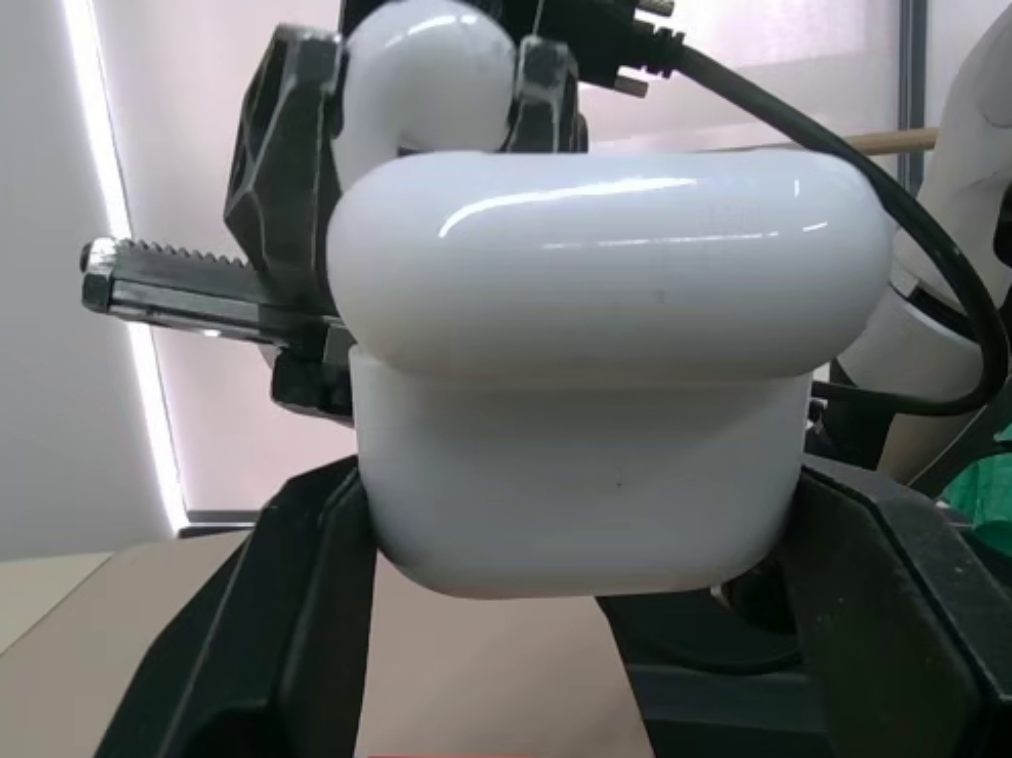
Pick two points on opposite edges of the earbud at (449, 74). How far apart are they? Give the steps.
Actual size ≈ 2.1 cm
Edges: (341, 105), (515, 56)
Size in pixels = sqrt((515 - 341)^2 + (105 - 56)^2) = 181 px
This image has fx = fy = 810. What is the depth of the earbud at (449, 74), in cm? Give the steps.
Distance from the camera = focal length * actual size / size in pixels = 810 * 2.1 / 181 = 9.4 cm
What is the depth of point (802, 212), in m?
0.066
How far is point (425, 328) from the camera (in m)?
0.069
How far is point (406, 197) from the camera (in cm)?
6.8
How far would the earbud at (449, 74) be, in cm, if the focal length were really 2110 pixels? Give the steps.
Distance from the camera = focal length * actual size / size in pixels = 2110 * 2.1 / 181 = 24.5 cm
